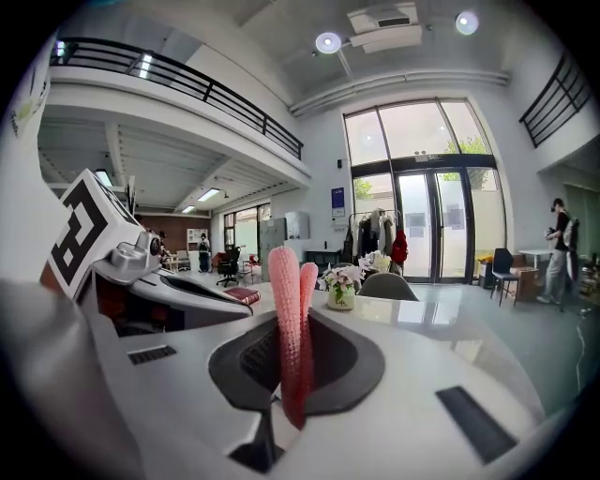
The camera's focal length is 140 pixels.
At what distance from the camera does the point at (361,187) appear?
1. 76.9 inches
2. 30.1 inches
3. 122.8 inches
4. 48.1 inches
3

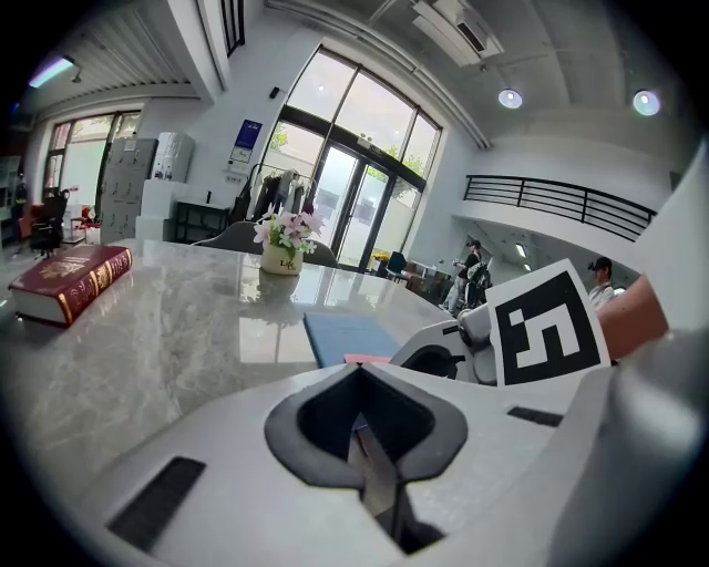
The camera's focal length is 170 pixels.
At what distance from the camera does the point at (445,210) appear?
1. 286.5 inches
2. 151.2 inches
2

